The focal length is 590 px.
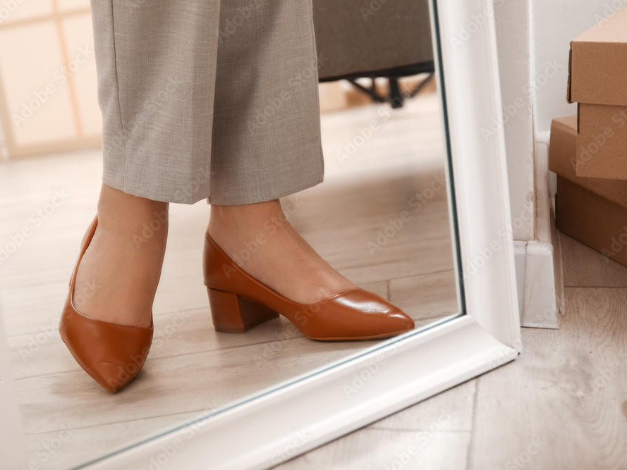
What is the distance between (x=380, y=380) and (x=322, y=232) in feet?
1.15

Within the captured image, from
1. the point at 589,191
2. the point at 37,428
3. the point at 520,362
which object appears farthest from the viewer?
the point at 589,191

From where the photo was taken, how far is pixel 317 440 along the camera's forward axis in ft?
1.44

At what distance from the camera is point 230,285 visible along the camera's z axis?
23.7 inches

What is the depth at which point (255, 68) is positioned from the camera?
53cm

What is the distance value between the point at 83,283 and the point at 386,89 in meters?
0.49

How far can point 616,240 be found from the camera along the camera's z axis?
0.69m

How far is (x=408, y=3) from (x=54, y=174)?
449mm

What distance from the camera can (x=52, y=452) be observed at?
0.42 meters

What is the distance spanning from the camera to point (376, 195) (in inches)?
33.8

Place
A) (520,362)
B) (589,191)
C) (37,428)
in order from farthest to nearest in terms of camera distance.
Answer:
(589,191), (520,362), (37,428)

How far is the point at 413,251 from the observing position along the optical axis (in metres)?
0.68

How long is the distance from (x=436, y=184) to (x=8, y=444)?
42 centimetres

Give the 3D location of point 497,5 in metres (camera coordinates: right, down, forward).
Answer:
(0.17, -0.21, 0.53)

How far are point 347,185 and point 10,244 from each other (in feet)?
1.39

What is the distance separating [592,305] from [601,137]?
0.18 meters

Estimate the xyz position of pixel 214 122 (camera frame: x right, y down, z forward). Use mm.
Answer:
(-91, -104, 543)

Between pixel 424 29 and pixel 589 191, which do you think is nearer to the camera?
pixel 424 29

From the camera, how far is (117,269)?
1.77 ft

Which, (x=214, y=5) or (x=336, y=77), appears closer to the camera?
(x=214, y=5)

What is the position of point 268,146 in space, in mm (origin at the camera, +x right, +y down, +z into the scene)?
(-42, -82, 546)

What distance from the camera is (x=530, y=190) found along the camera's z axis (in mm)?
574

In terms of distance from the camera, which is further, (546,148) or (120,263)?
(546,148)
